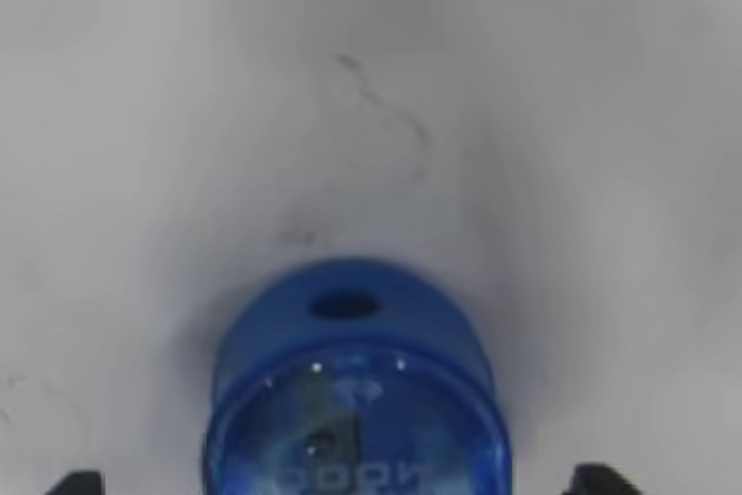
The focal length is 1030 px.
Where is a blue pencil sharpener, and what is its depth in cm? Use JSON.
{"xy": [359, 428], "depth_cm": 11.3}
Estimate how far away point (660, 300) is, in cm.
12.8
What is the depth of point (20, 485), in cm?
14.0
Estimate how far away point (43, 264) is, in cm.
12.5
